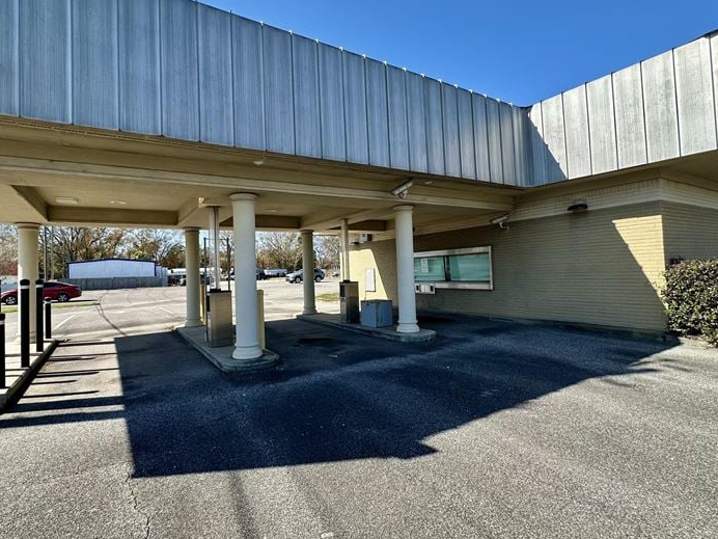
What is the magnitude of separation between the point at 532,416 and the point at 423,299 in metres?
10.6

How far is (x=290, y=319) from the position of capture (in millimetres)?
14534

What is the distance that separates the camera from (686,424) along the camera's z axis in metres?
4.57

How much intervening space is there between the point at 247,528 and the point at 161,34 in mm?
5950

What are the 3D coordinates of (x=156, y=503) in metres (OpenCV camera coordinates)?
(-1.62, 1.84, 3.02)

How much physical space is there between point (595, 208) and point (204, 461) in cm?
1014

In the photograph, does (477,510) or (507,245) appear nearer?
(477,510)

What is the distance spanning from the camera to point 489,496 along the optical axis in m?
3.15

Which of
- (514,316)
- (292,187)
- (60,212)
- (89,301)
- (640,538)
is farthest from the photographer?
(89,301)

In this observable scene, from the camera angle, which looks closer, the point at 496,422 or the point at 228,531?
the point at 228,531

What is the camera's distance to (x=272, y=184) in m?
7.18

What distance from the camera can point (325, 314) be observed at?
15.1 metres

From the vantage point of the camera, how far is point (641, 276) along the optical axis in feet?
30.2

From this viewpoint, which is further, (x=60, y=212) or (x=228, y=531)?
(x=60, y=212)

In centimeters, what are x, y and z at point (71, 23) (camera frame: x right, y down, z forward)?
(-362, -309, 449)

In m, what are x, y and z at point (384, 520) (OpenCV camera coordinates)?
(0.16, 1.76, 2.83)

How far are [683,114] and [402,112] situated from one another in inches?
203

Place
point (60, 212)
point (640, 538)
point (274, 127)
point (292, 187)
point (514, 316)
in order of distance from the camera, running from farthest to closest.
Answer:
point (514, 316), point (60, 212), point (292, 187), point (274, 127), point (640, 538)

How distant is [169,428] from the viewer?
14.6 ft

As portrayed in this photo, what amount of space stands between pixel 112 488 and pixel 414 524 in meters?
2.52

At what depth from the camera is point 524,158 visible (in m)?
9.92

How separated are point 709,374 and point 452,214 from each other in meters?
7.40

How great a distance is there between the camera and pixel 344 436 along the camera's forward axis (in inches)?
166
